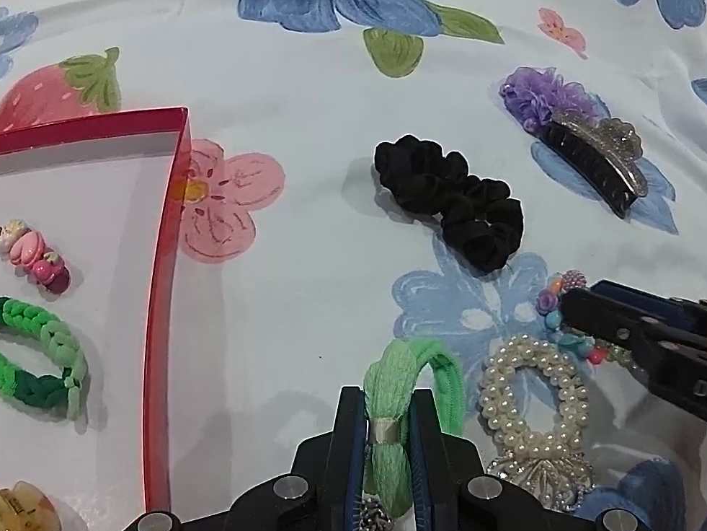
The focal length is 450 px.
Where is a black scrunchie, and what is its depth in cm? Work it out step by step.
Pixel: (483, 223)
Endpoints: (389, 142), (517, 248)
Size in pixels = sqrt((517 - 389)**2 + (248 - 142)**2) = 166 px
True size ~ 8.8 cm
Depth = focal length * true size / size in pixels = 450 * 8.8 / 166 = 23.9 cm
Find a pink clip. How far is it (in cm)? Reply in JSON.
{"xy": [27, 249], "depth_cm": 15.4}
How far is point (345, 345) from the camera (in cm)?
18.8
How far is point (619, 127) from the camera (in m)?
0.297
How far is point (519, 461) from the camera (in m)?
0.175
